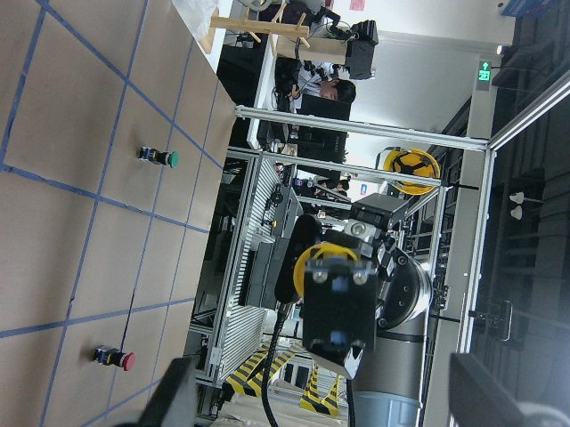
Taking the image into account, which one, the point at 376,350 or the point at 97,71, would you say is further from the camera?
the point at 97,71

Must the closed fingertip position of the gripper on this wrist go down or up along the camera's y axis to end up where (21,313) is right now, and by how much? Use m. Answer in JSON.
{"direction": "down", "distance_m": 0.098}

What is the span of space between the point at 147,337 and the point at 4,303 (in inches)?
22.06

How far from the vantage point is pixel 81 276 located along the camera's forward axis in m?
0.788

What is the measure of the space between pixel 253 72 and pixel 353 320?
87.70 inches

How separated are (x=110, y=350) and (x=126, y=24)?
674 mm

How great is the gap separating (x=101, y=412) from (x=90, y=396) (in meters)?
0.092

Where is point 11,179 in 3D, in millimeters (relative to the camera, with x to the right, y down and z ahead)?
(-392, -51, 584)

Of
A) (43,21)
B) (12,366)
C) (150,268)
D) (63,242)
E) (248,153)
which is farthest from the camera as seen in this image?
(248,153)

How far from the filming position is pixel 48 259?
0.690m

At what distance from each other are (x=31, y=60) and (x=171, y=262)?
0.723m

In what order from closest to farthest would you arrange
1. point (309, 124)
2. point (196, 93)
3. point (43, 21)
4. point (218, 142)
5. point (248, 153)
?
point (43, 21) < point (196, 93) < point (218, 142) < point (309, 124) < point (248, 153)

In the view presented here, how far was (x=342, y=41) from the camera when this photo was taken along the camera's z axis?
7.773ft

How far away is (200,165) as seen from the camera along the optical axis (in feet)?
4.259

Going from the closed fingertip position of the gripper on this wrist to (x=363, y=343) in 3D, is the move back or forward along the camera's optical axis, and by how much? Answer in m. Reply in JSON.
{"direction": "forward", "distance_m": 0.114}

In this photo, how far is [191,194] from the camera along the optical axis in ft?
4.146

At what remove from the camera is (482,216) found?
4.948 feet

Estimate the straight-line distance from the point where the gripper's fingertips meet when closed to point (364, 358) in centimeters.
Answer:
30.3

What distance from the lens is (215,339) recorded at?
2.083 meters

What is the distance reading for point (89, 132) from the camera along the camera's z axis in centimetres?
73.6

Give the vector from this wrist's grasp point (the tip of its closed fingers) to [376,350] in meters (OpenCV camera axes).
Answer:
(0.082, 0.087, 0.278)

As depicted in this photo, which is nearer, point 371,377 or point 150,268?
point 371,377

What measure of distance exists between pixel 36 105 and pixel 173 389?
2.046 feet

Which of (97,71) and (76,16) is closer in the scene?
(76,16)

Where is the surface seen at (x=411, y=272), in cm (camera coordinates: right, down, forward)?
(12.2, 5.6, 40.4)

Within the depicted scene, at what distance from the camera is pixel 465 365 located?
13.3 centimetres

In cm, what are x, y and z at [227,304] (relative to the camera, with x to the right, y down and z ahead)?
(-29.9, 44.7, 205.9)
